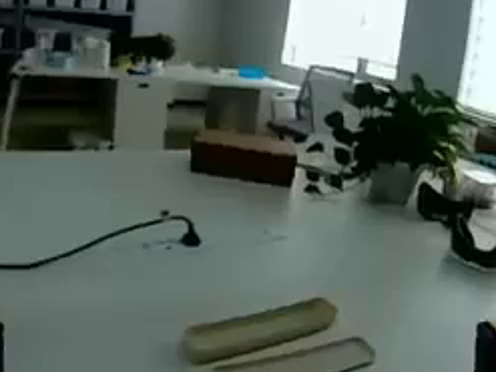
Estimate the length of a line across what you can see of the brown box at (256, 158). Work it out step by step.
True size ≈ 30.2 cm
Edge pixels: (191, 148), (296, 165)
Size in the image = √((296 − 191)² + (165 − 148)²) = 106 px
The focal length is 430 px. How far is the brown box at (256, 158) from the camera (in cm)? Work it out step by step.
Distance = focal length × true size ÷ size in the image = 430 × 30.2 ÷ 106 = 122.5 cm
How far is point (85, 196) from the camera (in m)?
0.923
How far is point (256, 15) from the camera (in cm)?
570.4
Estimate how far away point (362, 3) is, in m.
4.004
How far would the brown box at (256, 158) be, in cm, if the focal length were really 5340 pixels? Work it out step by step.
Distance = focal length × true size ÷ size in the image = 5340 × 30.2 ÷ 106 = 1521.4 cm
